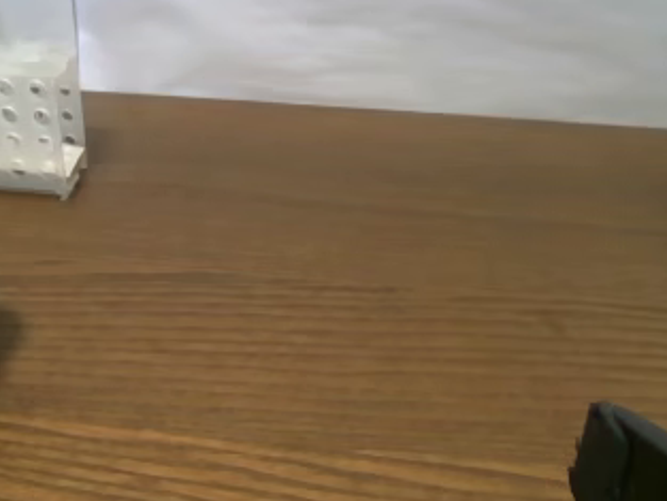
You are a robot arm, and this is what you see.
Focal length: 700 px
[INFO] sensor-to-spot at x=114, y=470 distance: 28.9 cm.
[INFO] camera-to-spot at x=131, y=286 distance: 39.1 cm.
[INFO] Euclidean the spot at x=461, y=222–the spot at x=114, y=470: 28.8 cm.
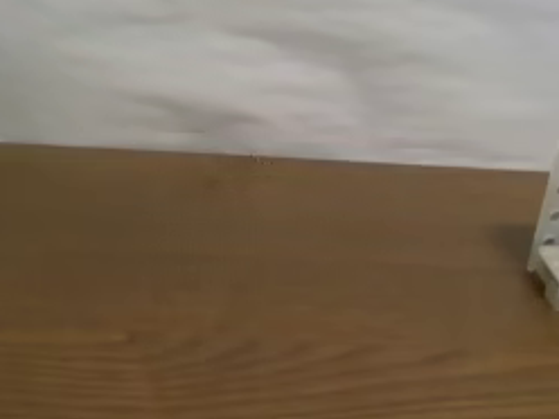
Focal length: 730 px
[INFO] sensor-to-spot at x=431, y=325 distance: 43.4 cm.
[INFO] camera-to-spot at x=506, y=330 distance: 43.3 cm.
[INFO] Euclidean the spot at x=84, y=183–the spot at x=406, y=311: 28.2 cm.
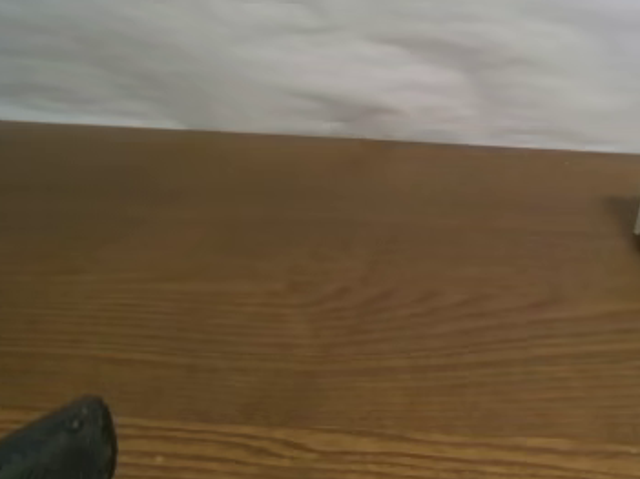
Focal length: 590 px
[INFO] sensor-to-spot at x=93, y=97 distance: 67.7 cm.
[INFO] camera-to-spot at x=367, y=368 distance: 35.1 cm.
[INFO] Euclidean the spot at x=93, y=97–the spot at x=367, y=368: 48.4 cm.
